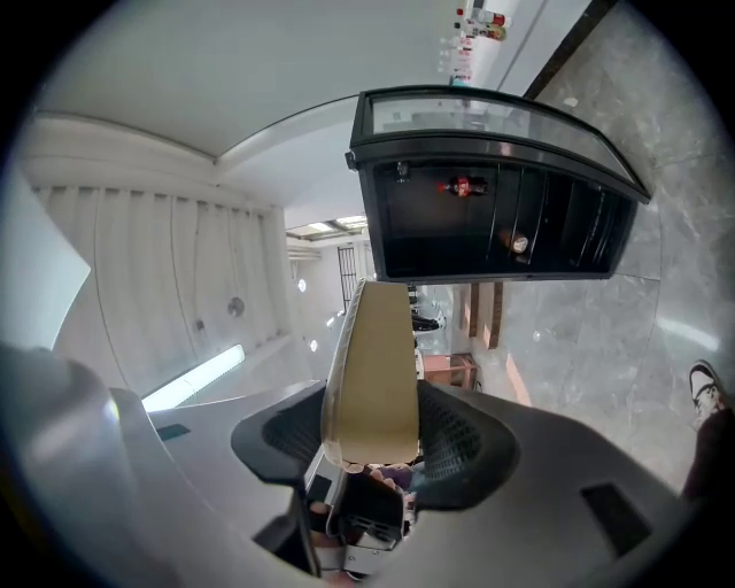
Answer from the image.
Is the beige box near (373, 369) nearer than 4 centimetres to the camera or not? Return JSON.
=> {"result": false}
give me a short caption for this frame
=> Gripper near an open black display cabinet
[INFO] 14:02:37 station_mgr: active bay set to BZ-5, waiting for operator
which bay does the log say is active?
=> The active bay is BZ-5.
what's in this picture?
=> A sideways fisheye view of a gripper with a long beige object between its black fingers, near a black cabinet with its glass door open and a red-labelled dark bottle inside.
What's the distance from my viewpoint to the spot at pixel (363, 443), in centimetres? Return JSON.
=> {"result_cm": 7.3}
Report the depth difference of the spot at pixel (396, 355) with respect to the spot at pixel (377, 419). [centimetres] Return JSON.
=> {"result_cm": 2.2}
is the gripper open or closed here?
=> Partly open, around a beige object
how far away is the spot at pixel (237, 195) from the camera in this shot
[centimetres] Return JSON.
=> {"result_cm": 196.7}
